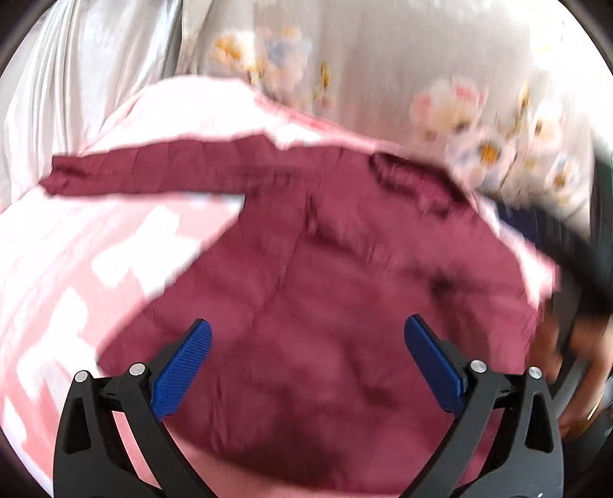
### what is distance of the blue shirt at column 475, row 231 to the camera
Can't see any blue shirt.

